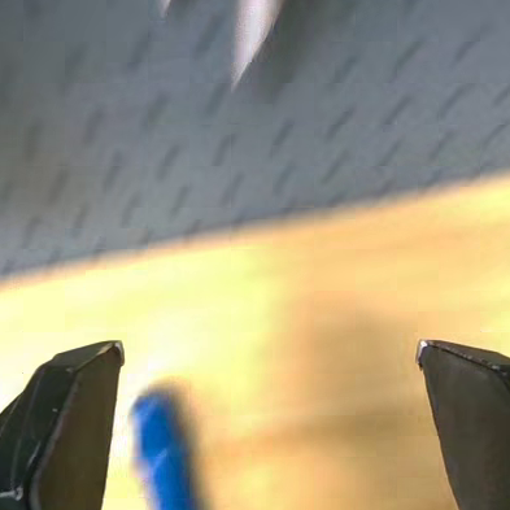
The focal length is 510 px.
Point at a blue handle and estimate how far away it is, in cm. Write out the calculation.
Position in the image: (168, 474)
Edges: (144, 482), (192, 473)
Apparent size = sqrt((192 - 144)**2 + (482 - 473)**2) = 49 px
Actual size ~ 1.9 cm
Depth = focal length * actual size / apparent size = 510 * 1.9 / 49 = 19.8 cm
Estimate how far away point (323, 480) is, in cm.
19.8
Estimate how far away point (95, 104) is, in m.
0.19
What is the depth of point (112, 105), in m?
0.19
